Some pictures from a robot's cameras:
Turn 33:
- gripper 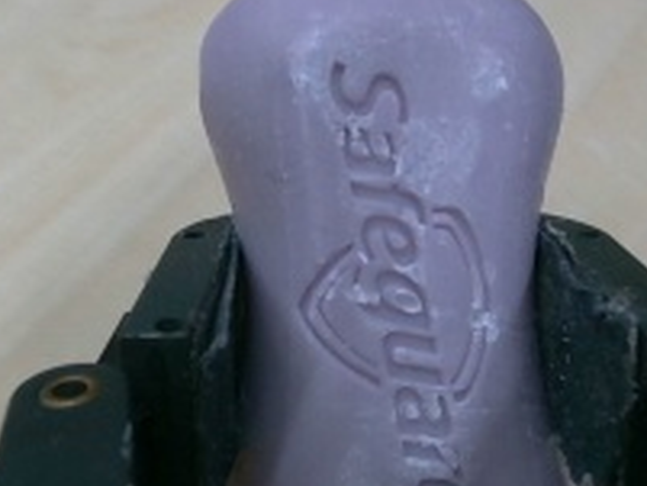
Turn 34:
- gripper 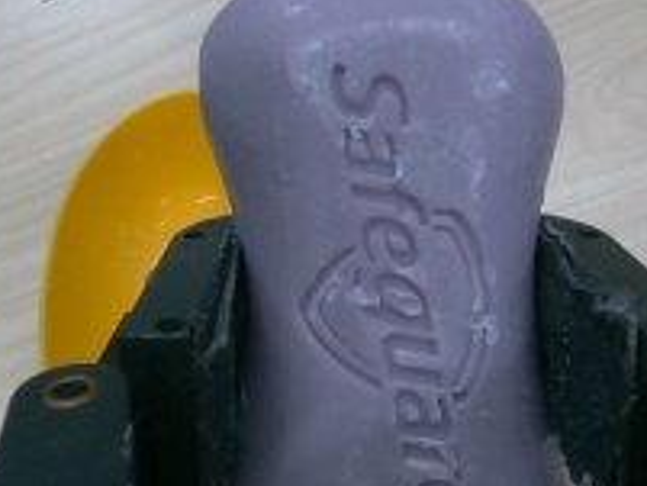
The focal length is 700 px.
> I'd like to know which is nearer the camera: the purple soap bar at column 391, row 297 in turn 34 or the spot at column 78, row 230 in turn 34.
the purple soap bar at column 391, row 297 in turn 34
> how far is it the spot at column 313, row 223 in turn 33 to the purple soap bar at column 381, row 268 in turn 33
roughly 9 mm
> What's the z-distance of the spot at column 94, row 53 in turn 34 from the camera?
Estimated at 261 mm.
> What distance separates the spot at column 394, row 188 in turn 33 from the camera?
That's 81 mm.
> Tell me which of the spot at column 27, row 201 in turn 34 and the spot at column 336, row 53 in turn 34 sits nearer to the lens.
It's the spot at column 336, row 53 in turn 34.
